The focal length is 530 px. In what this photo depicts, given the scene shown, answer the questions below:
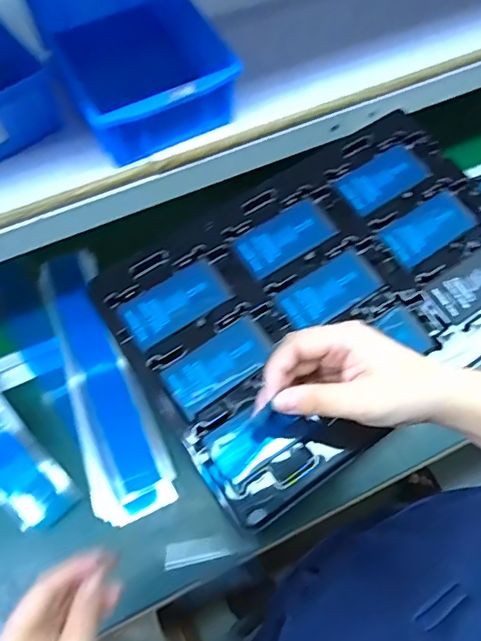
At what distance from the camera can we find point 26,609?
1.143 feet

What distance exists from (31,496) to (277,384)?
38.2 cm

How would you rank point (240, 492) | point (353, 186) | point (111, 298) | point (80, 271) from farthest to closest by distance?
point (80, 271), point (353, 186), point (111, 298), point (240, 492)

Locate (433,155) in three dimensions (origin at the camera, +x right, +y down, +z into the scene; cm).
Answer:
(17.8, -15.1, 47.9)

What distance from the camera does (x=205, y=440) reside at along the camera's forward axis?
381mm

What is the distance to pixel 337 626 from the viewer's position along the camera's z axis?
24.4cm

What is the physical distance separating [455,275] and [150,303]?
9.99 inches

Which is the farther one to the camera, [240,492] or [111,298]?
[111,298]

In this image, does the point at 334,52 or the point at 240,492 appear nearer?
the point at 240,492

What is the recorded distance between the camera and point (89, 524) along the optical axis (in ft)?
1.891

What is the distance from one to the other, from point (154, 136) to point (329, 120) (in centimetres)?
18.8

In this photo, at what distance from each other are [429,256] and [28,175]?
35.9 cm

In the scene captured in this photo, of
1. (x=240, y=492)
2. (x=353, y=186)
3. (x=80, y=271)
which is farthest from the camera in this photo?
(x=80, y=271)

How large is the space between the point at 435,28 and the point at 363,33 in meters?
0.092

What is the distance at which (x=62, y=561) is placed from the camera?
1.826 feet

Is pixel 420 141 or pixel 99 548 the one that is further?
pixel 99 548

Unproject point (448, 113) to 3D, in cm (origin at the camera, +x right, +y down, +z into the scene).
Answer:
(41.1, -40.5, 103.1)

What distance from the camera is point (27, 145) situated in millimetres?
489

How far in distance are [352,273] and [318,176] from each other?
92 millimetres

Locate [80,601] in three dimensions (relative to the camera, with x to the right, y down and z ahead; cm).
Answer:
(-11.1, 19.7, 36.6)

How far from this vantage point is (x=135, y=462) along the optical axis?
0.602m

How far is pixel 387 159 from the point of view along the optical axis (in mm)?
483

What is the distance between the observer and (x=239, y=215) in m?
0.447
